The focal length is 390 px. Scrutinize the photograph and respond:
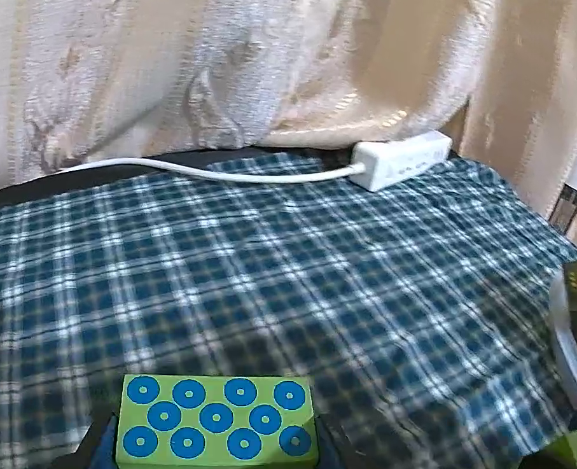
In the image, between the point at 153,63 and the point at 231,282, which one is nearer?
the point at 231,282

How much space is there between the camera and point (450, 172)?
1.685ft

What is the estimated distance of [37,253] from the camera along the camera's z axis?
0.262 m

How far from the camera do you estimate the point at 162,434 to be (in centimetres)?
9.4

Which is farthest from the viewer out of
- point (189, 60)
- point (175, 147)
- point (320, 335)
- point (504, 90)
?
point (504, 90)

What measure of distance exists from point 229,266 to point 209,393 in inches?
6.79

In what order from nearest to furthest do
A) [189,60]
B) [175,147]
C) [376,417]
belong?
[376,417] < [189,60] < [175,147]

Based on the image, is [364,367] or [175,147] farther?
[175,147]

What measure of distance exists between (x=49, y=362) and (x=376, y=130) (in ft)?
1.220

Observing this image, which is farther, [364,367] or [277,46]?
[277,46]

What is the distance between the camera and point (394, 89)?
1.362 ft

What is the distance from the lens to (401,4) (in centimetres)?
39.6

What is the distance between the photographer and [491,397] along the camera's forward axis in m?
0.208

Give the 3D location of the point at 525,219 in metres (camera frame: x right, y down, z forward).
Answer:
(0.311, -0.035, 0.442)

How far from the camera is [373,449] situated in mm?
171

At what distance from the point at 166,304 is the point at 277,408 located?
149 mm

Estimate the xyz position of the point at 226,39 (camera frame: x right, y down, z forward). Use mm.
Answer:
(-44, -171, 306)

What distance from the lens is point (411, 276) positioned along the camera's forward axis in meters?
0.299

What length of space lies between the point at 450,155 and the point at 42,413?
0.610 m

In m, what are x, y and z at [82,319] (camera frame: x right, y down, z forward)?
(-0.128, 0.050, 0.214)

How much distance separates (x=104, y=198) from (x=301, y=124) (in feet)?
0.753

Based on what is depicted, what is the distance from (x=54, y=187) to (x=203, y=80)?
0.187 meters

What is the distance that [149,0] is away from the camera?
296 mm
